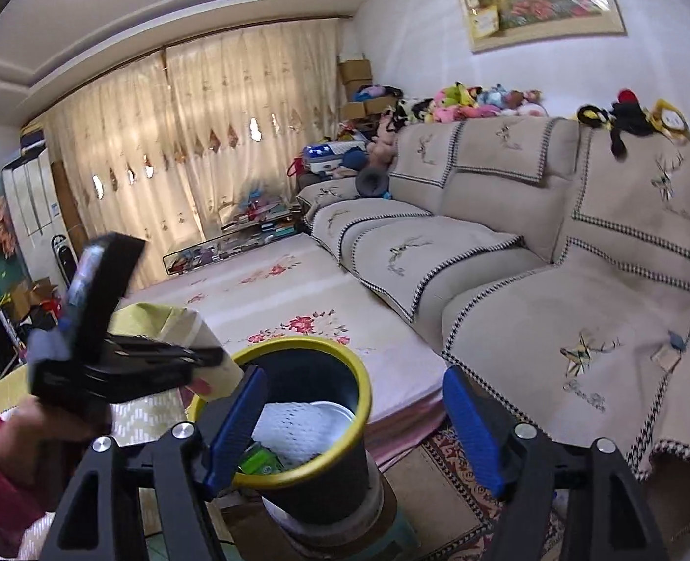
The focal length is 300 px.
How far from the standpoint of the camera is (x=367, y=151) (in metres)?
2.227

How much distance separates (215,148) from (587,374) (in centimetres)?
295.7

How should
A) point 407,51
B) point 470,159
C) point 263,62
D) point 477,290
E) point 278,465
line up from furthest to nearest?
point 263,62 → point 407,51 → point 470,159 → point 477,290 → point 278,465

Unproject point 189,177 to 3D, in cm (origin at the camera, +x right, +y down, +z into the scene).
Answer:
(-145.7, -97.7, 245.5)

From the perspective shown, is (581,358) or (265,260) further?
(265,260)

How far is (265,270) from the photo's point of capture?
1977 mm

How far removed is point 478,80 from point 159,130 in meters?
2.594

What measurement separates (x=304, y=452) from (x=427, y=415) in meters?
0.673

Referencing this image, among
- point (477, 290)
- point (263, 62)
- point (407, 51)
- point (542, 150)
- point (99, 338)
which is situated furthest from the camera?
point (263, 62)

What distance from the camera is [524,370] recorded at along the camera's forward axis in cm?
56.5

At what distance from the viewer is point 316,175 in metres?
2.237

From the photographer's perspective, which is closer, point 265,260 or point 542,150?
point 542,150

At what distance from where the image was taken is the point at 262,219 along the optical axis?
2.518 metres

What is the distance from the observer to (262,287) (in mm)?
1750

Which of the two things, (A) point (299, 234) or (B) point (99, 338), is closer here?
(B) point (99, 338)

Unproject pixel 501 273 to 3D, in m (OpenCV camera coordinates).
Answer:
(0.523, -0.027, 0.916)

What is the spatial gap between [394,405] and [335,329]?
47.8 centimetres

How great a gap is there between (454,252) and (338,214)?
902 mm

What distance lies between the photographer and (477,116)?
1.350 meters

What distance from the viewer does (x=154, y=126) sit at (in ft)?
6.874

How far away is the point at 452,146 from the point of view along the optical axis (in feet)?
4.878

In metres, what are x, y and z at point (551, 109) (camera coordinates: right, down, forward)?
(0.971, -0.835, 1.019)

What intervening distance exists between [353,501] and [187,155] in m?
2.891
